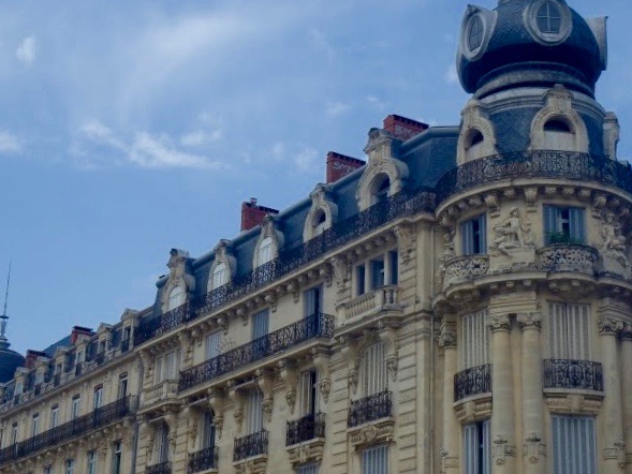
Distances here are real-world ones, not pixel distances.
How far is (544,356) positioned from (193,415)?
1536 cm

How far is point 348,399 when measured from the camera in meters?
36.2

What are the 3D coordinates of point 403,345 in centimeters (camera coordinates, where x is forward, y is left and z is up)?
(3474, -236, -292)

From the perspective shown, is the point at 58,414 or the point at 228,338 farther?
the point at 58,414

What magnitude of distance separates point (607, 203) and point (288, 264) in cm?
1092

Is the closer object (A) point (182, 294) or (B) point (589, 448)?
(B) point (589, 448)

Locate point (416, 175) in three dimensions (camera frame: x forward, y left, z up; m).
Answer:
(36.69, -2.86, 1.75)

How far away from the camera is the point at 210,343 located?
145 feet

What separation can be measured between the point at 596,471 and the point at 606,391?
1.95m

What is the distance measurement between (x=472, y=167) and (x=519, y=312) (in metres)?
4.34

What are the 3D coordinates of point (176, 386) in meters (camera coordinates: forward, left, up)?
(44.60, 4.84, -5.19)

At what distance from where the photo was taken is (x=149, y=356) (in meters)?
47.5

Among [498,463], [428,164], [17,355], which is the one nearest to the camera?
[498,463]

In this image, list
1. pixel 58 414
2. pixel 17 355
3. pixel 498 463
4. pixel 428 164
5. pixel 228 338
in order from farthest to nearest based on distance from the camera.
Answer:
pixel 17 355 → pixel 58 414 → pixel 228 338 → pixel 428 164 → pixel 498 463

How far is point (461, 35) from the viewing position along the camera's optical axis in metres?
38.3

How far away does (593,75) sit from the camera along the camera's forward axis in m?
37.9

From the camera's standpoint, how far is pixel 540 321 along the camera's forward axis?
3207 cm

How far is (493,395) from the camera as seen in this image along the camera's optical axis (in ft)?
104

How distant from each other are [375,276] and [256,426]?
261 inches

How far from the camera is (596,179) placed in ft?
110

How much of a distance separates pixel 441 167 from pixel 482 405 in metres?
7.60

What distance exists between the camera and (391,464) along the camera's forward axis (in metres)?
33.9

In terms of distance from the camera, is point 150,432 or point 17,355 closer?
point 150,432
